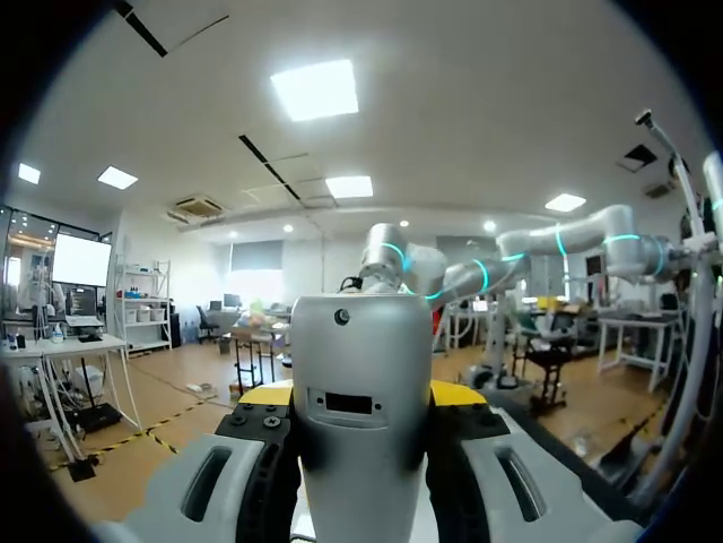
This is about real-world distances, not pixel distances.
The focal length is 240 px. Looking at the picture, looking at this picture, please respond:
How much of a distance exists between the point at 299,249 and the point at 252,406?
5412 mm

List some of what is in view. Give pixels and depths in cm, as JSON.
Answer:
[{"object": "probe", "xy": [359, 442], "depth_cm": 6.8}]

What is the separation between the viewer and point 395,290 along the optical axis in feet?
1.60

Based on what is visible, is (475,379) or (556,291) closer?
(475,379)

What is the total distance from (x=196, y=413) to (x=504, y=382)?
280.3 centimetres

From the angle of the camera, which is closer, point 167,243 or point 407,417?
point 407,417

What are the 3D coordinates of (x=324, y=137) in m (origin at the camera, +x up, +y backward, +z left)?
(1.412, -2.048, 0.418)

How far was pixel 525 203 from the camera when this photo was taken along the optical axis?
130.19 inches

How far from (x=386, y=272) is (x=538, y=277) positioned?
5244 millimetres

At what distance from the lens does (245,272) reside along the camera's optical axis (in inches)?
203.47

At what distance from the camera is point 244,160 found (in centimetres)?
223.3

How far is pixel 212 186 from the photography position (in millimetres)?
2663

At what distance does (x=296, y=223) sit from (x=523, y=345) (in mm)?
4169

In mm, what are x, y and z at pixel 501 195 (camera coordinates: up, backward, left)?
(1339, -3185, -2112)

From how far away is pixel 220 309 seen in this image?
5.04 m

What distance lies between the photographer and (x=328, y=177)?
2.91 metres

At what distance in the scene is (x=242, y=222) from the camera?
3.96 m
